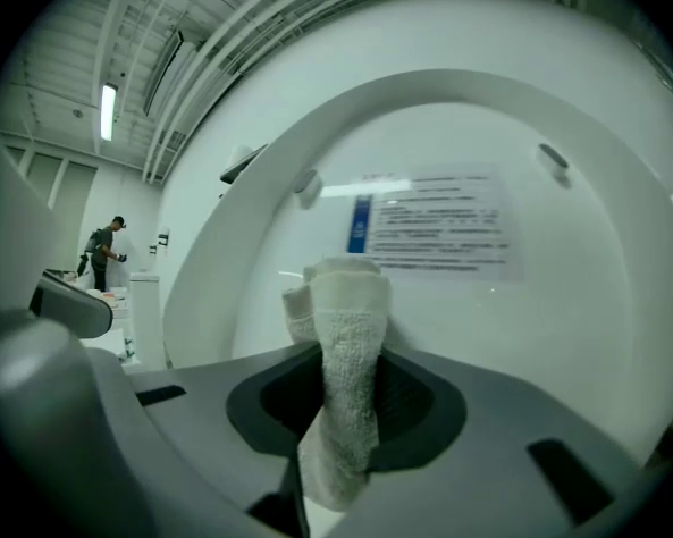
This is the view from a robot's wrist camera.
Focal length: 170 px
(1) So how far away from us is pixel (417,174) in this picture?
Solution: About 138 mm.
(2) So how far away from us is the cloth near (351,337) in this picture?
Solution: About 82 mm.
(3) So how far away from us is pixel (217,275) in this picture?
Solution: About 162 mm.
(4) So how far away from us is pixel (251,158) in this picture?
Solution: About 412 mm.
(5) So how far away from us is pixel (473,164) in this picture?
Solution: About 115 mm.
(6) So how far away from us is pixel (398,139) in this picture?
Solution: About 159 mm.
